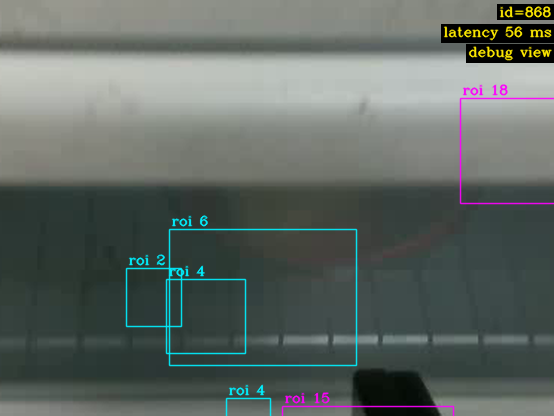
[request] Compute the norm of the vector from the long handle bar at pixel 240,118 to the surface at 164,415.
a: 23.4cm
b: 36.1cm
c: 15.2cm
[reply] a
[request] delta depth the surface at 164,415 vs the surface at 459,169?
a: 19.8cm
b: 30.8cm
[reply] a
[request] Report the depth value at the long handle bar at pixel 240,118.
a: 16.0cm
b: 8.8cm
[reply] a
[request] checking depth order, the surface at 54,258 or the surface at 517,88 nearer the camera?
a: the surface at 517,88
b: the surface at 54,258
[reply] a
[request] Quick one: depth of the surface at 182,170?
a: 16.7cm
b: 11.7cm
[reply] a
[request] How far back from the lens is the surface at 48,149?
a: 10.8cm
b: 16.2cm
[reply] b
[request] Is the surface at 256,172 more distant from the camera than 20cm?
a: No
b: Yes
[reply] a
